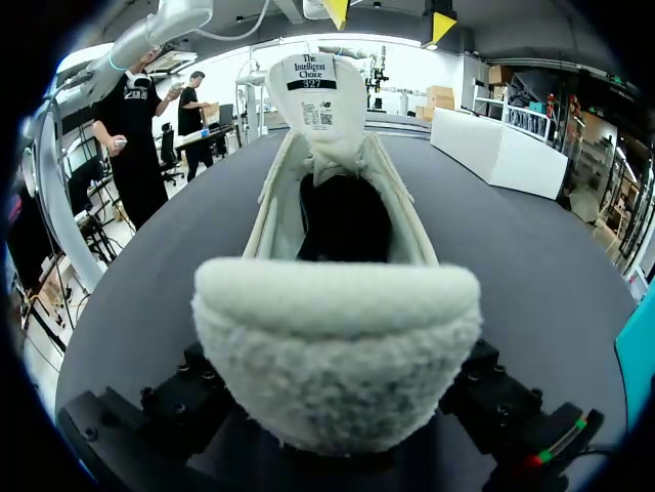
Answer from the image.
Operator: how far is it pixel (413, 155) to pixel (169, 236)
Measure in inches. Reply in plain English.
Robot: Around 22.1 inches, point to point.
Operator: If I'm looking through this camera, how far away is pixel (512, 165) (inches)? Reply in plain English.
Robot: About 13.3 inches from the camera.
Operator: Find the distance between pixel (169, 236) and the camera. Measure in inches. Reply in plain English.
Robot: Depth: 9.0 inches.
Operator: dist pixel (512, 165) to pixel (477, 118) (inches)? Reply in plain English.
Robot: approx 5.4 inches
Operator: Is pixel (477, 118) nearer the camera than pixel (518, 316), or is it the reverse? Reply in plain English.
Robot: It's pixel (518, 316).
